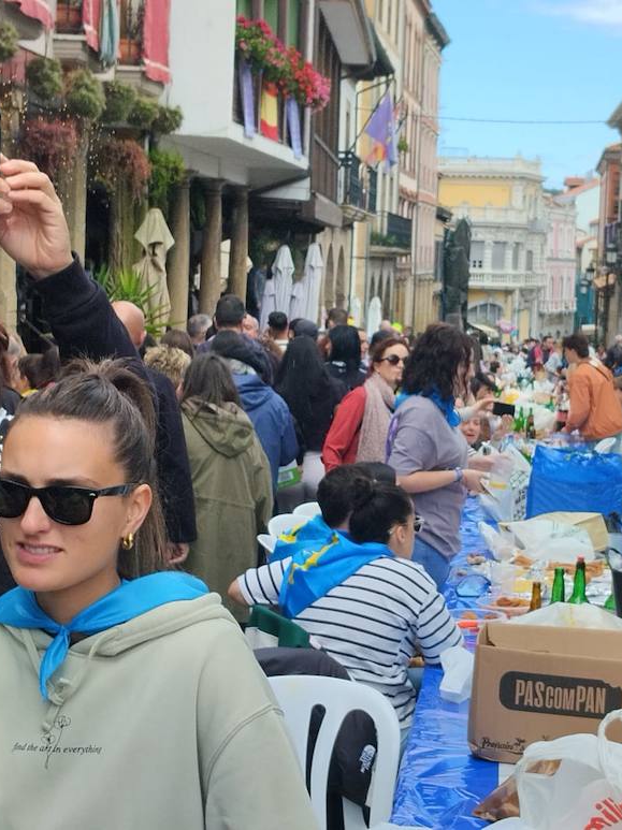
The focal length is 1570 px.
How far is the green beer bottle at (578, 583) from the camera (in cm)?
564.1
